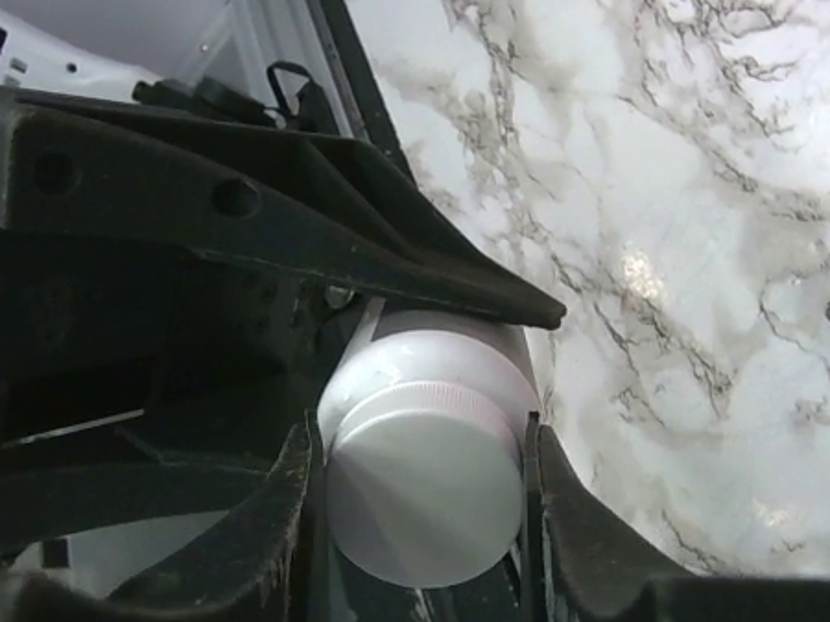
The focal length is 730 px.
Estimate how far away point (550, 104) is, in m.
0.426
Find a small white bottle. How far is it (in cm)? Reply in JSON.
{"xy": [430, 395], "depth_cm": 13.2}
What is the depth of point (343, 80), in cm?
56.2
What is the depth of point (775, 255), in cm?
32.8
